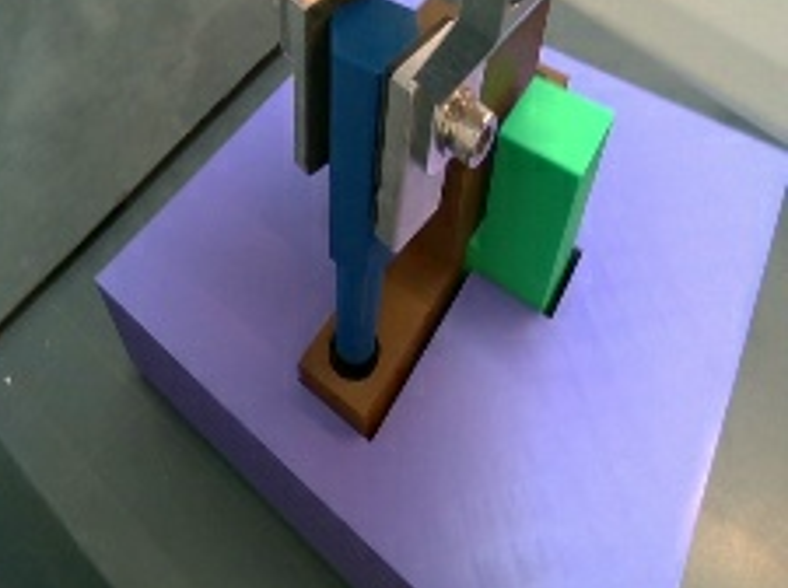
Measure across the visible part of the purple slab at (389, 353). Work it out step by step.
Physical size: about 24.3 cm
Opposite edges: (104, 277), (716, 441)
Apparent size = sqrt((716 - 104)^2 + (441 - 277)^2) = 634 px
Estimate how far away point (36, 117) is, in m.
0.309
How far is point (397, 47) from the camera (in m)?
0.122
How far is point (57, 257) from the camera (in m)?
0.311
